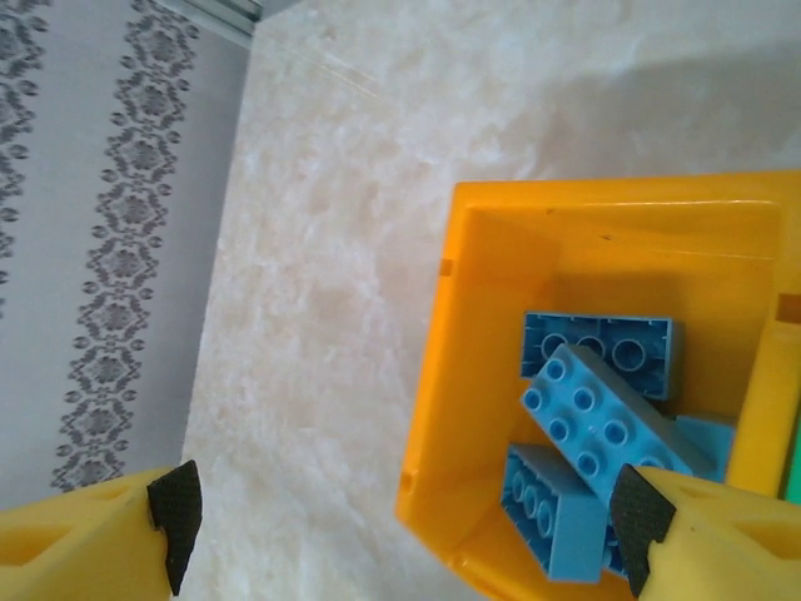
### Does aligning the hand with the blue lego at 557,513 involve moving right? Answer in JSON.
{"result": true}

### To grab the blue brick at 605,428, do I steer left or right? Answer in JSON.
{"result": "right"}

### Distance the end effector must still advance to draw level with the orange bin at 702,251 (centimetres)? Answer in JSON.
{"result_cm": 11.3}

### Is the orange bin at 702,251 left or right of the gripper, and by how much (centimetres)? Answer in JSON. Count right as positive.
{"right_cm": 11.9}

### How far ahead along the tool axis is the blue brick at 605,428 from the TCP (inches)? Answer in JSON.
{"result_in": 2.6}

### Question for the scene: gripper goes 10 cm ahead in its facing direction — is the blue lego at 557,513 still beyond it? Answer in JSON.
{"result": false}

